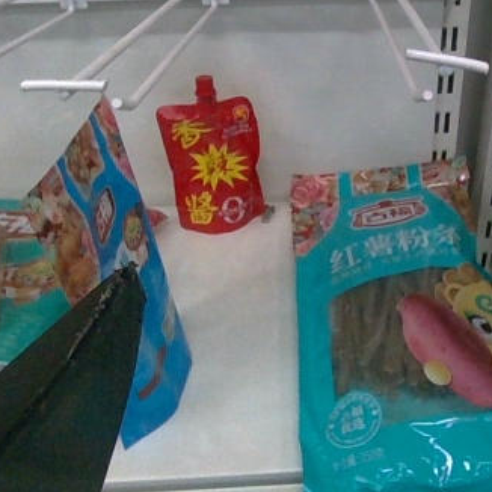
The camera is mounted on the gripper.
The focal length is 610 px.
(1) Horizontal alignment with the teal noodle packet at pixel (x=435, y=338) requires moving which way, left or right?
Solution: right
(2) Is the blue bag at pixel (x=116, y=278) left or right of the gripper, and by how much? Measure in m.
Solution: 0.041 metres left
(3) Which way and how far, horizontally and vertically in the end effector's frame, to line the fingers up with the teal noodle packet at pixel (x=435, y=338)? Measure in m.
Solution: 0.072 metres right, 0.282 metres down
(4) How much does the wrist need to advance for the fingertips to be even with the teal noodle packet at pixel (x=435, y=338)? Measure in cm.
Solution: 25.1 centimetres
